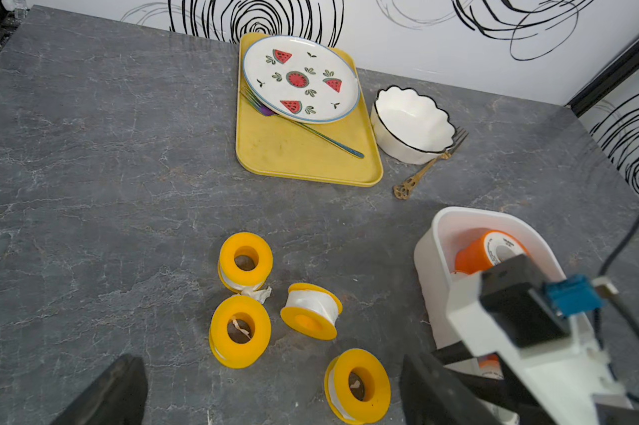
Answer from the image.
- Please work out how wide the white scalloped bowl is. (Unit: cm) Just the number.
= 13.4
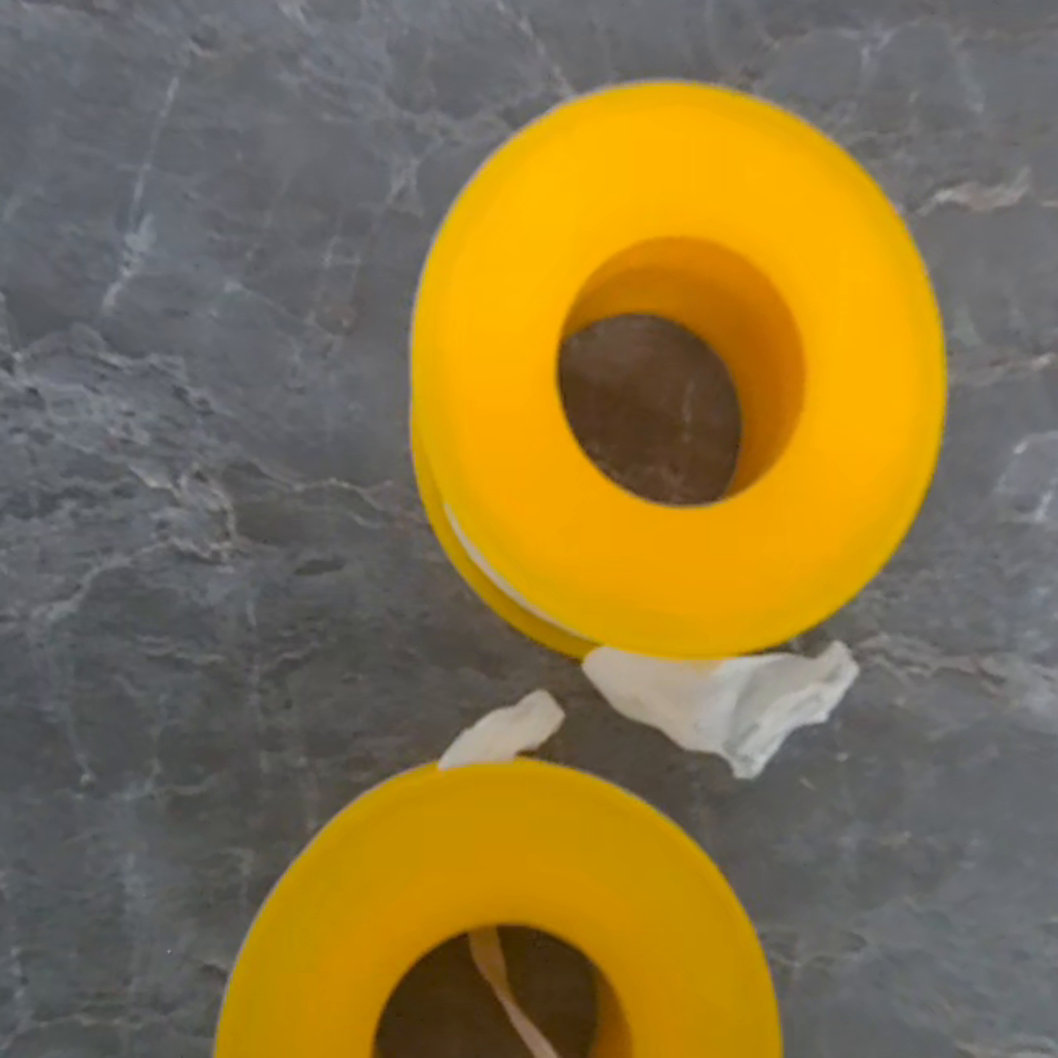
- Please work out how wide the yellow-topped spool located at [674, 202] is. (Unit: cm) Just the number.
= 5.8
